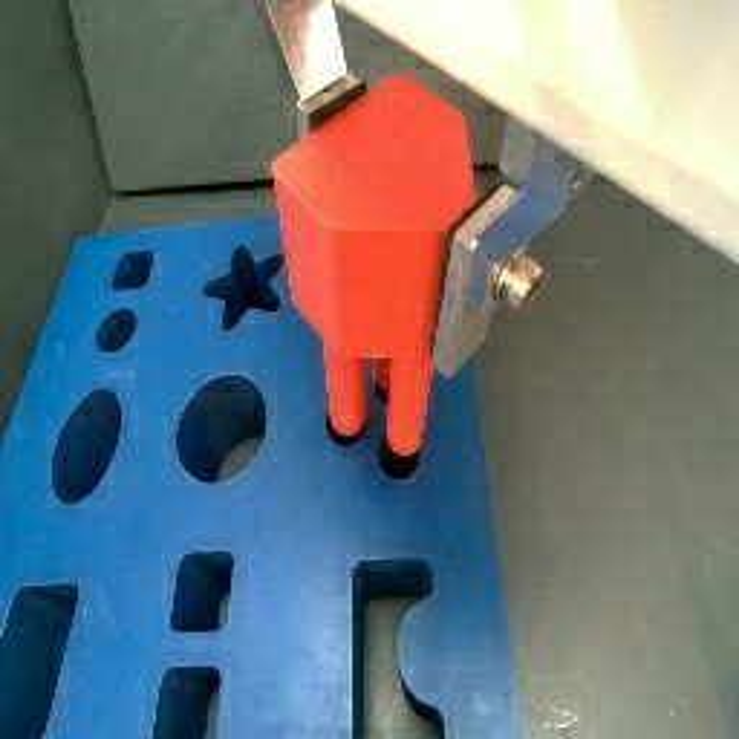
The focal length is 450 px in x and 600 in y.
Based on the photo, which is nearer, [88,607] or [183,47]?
[88,607]

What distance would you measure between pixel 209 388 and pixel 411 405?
4.45 inches

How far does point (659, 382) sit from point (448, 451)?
14.8cm

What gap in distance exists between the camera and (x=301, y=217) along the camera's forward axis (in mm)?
119

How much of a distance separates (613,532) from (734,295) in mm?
152

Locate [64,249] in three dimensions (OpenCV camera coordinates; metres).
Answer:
(-0.215, -0.067, 0.325)

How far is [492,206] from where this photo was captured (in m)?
0.107

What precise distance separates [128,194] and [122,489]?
23.9cm

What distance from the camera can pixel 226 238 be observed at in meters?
0.265

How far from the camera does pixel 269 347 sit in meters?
0.228

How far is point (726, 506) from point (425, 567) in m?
0.163

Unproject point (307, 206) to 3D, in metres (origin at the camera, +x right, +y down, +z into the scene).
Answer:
(-0.014, -0.032, 0.115)

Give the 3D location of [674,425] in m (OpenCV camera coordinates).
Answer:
(0.171, 0.022, 0.245)

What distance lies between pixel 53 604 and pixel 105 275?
13.6 cm

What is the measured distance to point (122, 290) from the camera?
0.268 meters

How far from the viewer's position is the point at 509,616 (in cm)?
21.2

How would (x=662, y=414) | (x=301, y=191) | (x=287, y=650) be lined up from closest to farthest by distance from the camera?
(x=301, y=191) → (x=287, y=650) → (x=662, y=414)

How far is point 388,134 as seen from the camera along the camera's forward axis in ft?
0.429

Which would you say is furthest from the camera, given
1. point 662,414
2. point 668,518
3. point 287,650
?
point 662,414

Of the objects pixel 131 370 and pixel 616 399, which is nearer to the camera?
pixel 131 370

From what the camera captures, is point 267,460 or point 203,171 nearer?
point 267,460

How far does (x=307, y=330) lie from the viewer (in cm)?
23.1

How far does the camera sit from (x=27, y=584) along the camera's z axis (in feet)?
0.617
